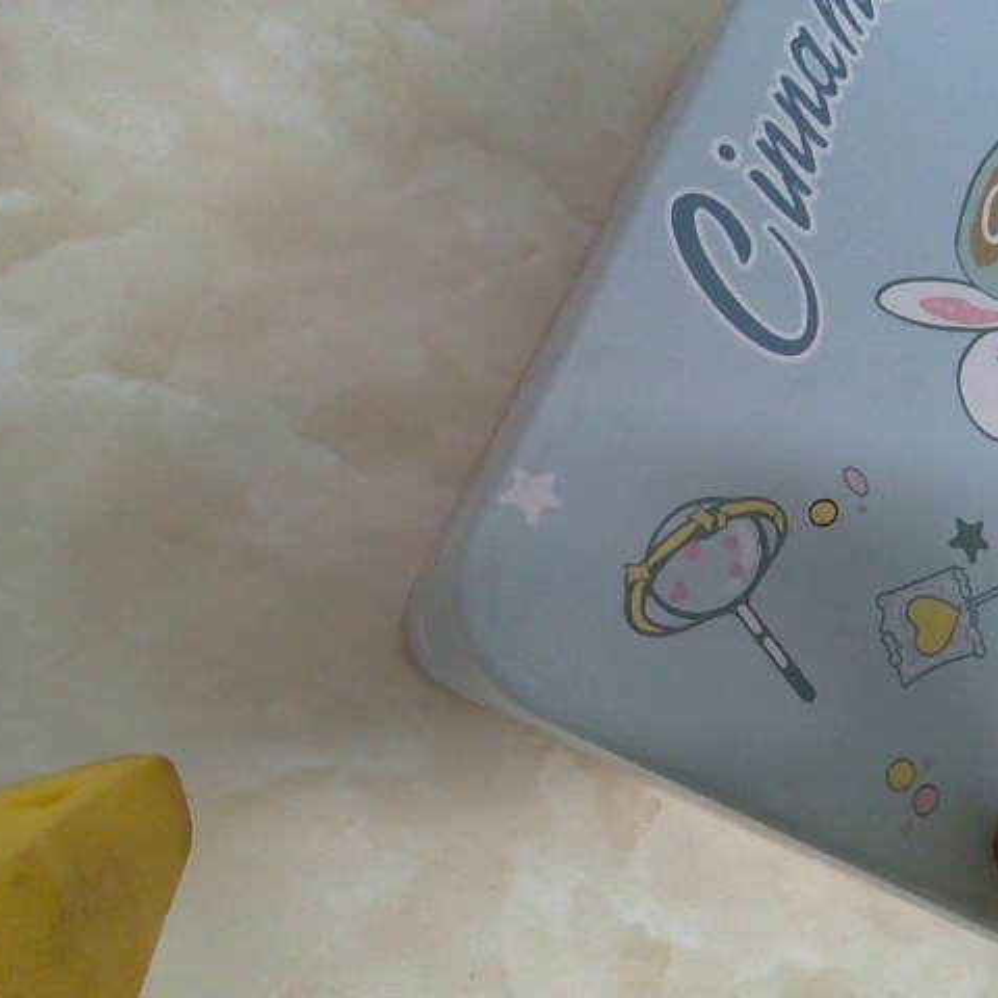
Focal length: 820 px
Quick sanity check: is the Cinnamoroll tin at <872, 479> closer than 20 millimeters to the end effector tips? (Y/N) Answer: N
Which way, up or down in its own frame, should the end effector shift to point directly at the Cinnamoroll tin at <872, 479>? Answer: up
